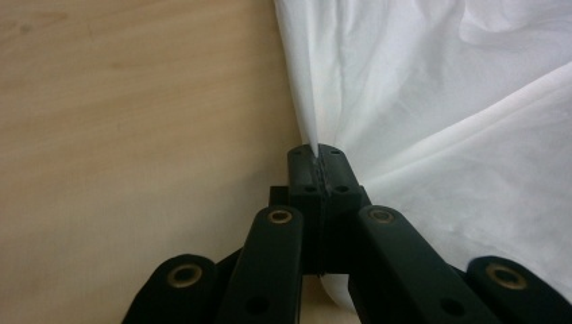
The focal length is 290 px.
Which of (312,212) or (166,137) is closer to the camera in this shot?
(312,212)

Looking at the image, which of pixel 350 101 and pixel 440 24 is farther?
pixel 440 24

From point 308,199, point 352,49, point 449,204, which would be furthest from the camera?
point 352,49

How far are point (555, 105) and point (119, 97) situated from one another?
22.2cm

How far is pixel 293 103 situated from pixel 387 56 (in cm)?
6.0

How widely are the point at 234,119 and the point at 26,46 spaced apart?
0.413 ft

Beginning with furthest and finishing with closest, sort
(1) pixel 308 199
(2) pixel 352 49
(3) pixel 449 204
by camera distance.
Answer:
(2) pixel 352 49, (3) pixel 449 204, (1) pixel 308 199

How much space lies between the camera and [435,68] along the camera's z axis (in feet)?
0.512

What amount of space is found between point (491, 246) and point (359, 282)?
64 millimetres

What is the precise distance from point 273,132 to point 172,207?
0.058m

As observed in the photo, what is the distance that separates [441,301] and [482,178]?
0.305 feet

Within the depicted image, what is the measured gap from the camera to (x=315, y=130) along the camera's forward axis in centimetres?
11.7

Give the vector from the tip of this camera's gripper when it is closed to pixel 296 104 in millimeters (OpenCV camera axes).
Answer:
(-5, -34, 23)

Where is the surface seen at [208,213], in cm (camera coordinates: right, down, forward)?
(-3.3, 2.2, 12.5)

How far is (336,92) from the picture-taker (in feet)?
0.459

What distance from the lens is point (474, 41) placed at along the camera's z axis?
16.8 cm

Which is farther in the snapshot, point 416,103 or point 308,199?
point 416,103

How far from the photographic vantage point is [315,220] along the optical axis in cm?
8.0

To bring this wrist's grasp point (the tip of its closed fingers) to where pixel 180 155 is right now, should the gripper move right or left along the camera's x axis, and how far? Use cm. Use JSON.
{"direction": "left", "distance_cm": 5.9}

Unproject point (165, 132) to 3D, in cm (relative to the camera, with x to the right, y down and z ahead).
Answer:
(-5.9, -1.4, 14.2)

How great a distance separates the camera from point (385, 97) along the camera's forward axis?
0.464 ft

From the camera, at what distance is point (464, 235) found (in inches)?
4.17

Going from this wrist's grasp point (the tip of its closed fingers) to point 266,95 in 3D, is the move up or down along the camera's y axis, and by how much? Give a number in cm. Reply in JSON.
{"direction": "up", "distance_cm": 4.3}

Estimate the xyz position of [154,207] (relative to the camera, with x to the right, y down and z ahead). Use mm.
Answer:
(-56, 19, 125)

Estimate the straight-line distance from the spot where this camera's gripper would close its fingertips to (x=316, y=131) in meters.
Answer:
0.020

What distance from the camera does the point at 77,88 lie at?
5.92 inches

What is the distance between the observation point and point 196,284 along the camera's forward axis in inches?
2.15
